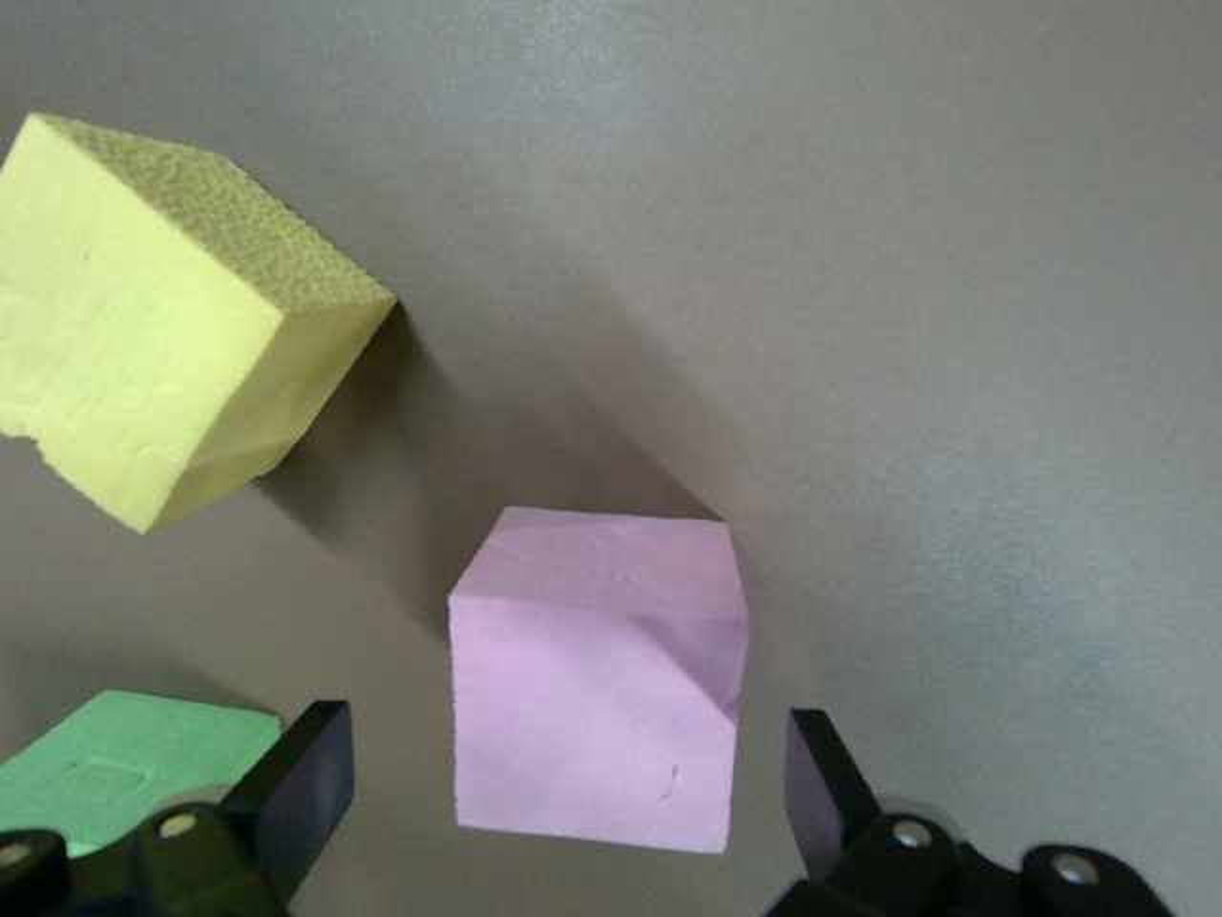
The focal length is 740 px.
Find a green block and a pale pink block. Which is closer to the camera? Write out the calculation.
Green block: at (134, 753), depth: about 21.5 cm
Pale pink block: at (596, 671), depth: about 15.8 cm
Compare the depths: 15.8 < 21.5
Answer: pale pink block
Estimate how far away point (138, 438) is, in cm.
15.2
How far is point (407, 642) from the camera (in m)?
0.228
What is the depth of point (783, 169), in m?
0.183
